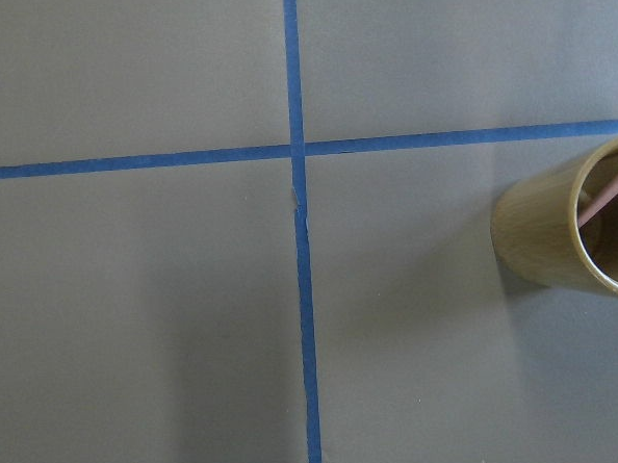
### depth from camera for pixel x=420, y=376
About 356 millimetres.

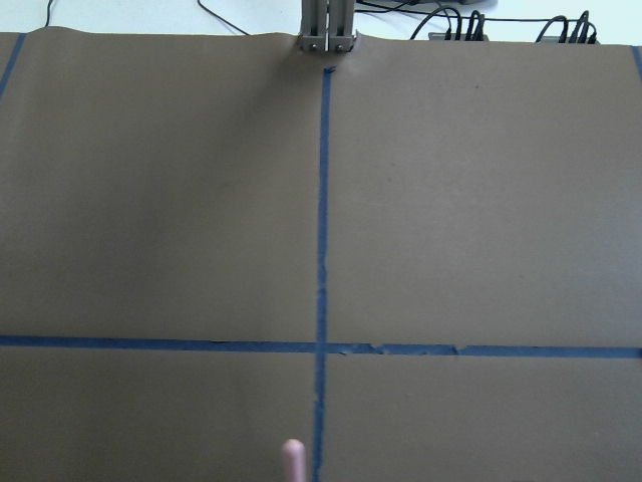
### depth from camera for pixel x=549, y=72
About 585 millimetres.

